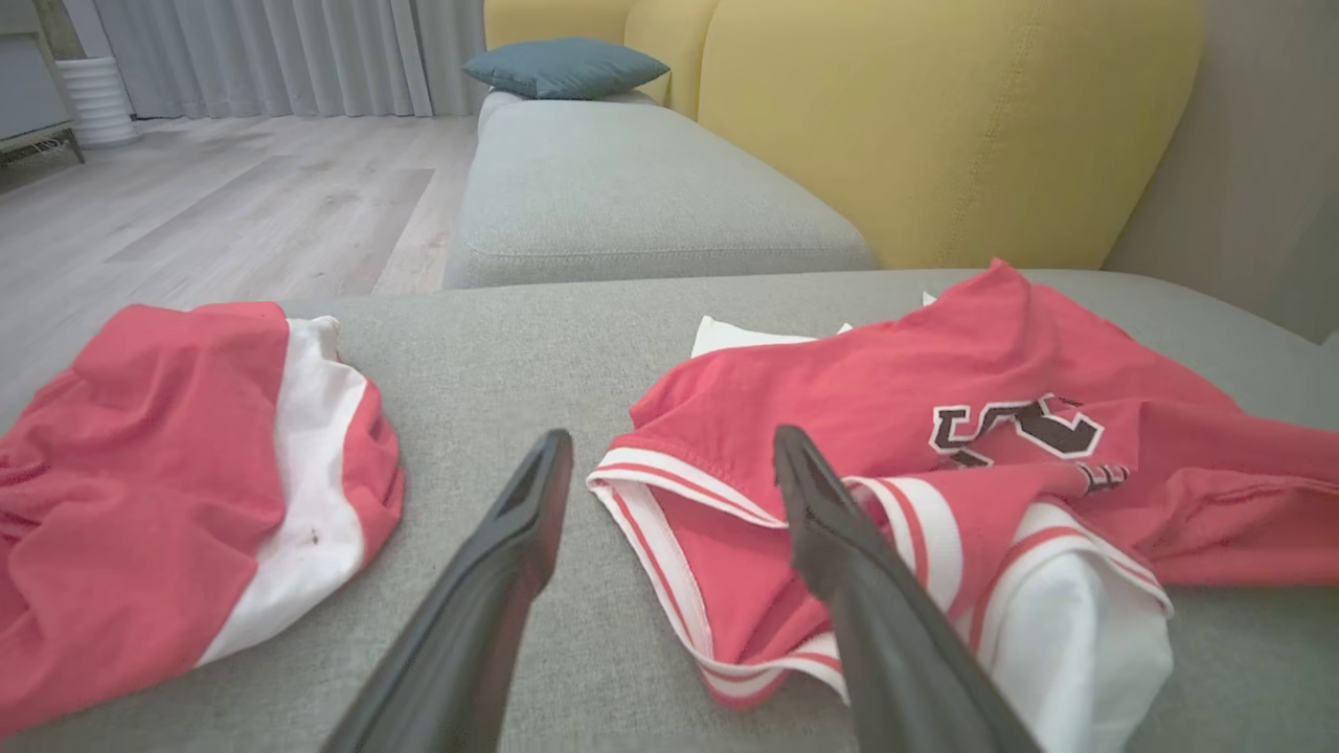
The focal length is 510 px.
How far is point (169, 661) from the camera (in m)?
0.14
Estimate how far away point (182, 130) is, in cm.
255.0
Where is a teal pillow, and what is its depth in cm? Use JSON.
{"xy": [555, 69], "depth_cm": 143.7}
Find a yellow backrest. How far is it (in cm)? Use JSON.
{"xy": [969, 118], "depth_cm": 57.8}
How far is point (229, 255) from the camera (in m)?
1.30
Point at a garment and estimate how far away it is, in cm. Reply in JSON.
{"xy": [202, 479], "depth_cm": 18.8}
